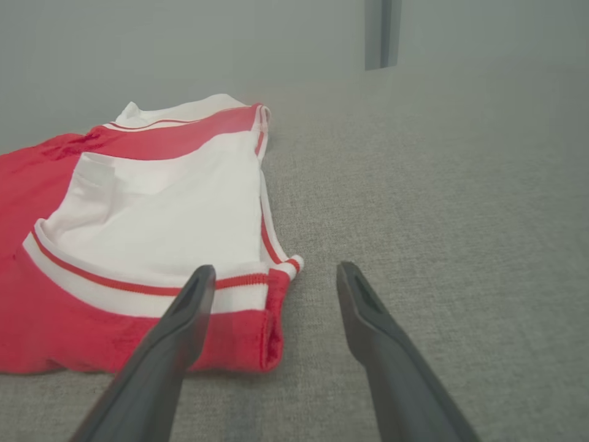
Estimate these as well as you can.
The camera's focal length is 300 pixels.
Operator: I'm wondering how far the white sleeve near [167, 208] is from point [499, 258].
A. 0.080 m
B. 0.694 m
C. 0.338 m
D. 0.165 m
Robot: D.
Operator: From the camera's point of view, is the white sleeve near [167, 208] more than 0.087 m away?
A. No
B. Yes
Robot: B.
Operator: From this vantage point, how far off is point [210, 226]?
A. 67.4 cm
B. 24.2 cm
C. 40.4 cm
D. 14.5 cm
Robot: D.
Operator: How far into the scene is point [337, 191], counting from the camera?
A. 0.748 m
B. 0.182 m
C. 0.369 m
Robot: B.
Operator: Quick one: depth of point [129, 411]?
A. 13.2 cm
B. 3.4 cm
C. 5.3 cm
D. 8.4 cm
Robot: C.
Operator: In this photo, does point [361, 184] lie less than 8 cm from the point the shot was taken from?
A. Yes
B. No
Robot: B.
